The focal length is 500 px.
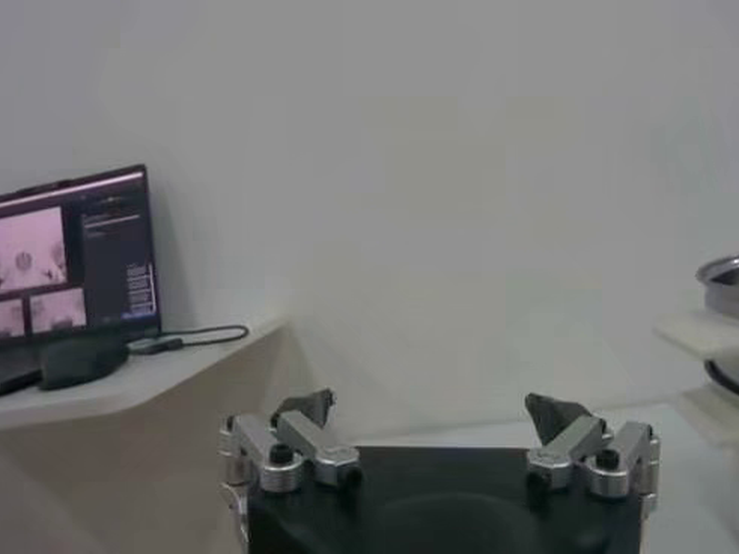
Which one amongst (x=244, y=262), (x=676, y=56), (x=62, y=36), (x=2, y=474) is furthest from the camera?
(x=2, y=474)

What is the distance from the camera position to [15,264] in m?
0.84

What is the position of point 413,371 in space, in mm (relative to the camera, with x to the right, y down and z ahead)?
(65, 138, 724)

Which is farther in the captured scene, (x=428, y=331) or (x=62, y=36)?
(x=62, y=36)

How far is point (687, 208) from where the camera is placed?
2.008 feet

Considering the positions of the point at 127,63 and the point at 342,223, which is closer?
the point at 342,223

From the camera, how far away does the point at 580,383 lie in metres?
0.66

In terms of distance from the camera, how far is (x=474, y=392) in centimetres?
70.2

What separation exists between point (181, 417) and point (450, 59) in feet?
2.28

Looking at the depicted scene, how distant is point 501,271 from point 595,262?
12.6 centimetres

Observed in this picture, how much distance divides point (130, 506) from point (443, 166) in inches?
30.28

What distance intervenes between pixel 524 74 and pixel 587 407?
1.525 feet

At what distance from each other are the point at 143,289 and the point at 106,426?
0.27 meters

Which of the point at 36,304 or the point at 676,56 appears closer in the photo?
the point at 676,56

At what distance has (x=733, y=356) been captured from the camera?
281 millimetres

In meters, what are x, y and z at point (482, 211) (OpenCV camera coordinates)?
(0.159, -0.091, 0.683)

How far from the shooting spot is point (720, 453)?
1.594 ft

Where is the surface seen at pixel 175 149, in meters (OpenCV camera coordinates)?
(-0.303, -0.200, 0.805)

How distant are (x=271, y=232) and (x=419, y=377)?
0.31 meters

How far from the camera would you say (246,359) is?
794 mm

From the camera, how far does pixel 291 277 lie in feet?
2.51

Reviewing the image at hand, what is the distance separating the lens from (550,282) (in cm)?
66.5

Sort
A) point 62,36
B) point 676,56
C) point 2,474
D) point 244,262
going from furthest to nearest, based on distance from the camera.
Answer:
point 2,474
point 62,36
point 244,262
point 676,56
